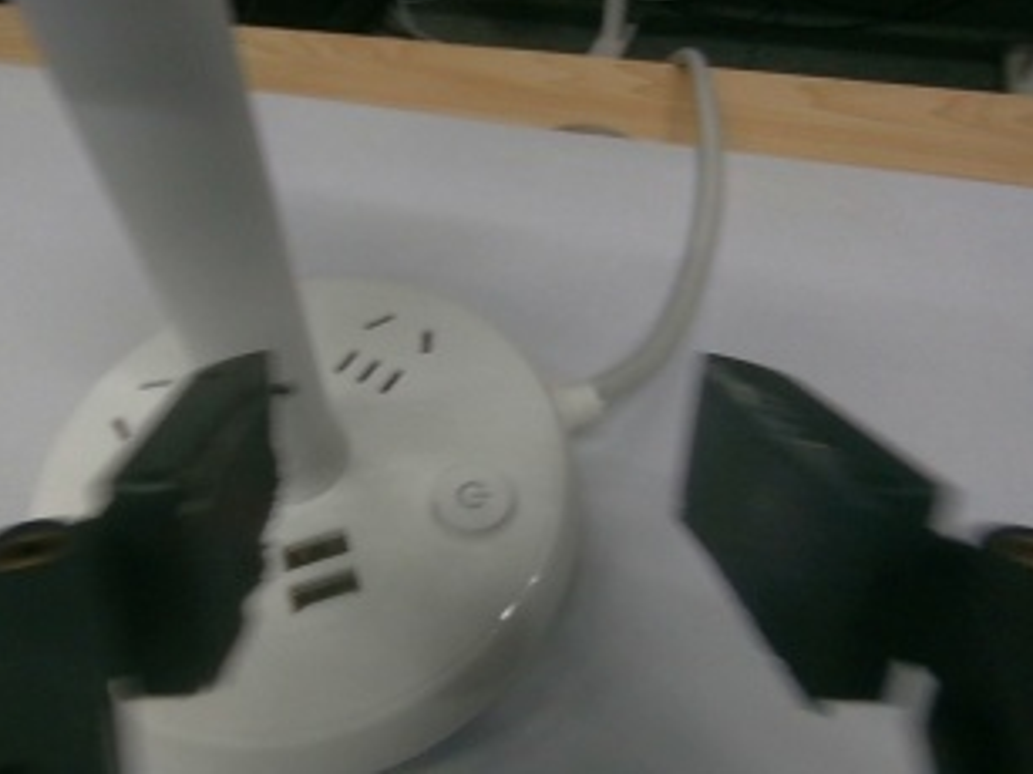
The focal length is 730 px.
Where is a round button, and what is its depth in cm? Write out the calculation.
Position in the image: (472, 496)
Opposite edges: (435, 498), (513, 498)
Size in pixels = 513 − 435 = 78 px
Real size ≈ 1.5 cm
Depth = focal length × real size ÷ size in pixels = 730 × 1.5 ÷ 78 = 14.0 cm
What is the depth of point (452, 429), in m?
0.16
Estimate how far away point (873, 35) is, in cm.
146.6
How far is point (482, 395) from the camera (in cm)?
16.4
